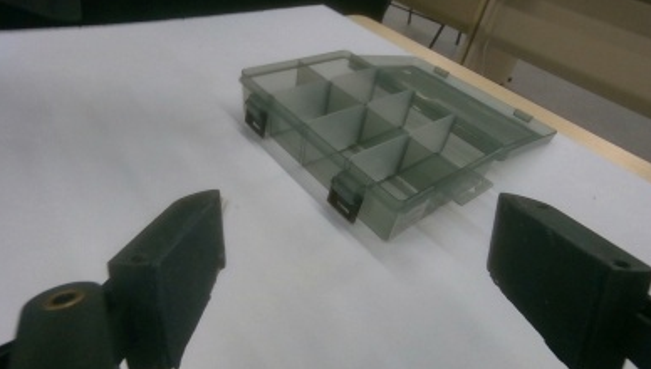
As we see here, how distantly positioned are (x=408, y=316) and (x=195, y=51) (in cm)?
38.0

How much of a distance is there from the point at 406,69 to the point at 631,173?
0.266 metres

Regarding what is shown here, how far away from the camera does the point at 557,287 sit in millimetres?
76

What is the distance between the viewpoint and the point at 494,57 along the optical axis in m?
1.836

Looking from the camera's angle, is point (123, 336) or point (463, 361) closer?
point (123, 336)

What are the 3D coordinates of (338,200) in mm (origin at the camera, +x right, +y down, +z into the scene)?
(9, 11, 260)

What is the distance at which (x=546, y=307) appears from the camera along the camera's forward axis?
0.079 m

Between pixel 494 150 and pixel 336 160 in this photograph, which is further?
pixel 494 150

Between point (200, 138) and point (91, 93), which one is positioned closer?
point (200, 138)

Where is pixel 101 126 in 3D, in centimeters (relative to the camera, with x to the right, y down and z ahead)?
(-18.7, -4.8, 30.1)

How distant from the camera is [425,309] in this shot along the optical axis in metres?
0.220

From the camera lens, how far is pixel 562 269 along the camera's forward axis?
74 mm

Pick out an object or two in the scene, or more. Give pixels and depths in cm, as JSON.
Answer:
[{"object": "box", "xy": [371, 126], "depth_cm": 30.9}]

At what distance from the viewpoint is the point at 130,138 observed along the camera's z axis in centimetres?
29.6

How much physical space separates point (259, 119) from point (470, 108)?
248 millimetres

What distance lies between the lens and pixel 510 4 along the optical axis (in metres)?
1.502

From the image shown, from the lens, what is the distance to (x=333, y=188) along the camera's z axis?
10.11 inches

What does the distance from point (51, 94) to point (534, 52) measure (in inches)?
65.78
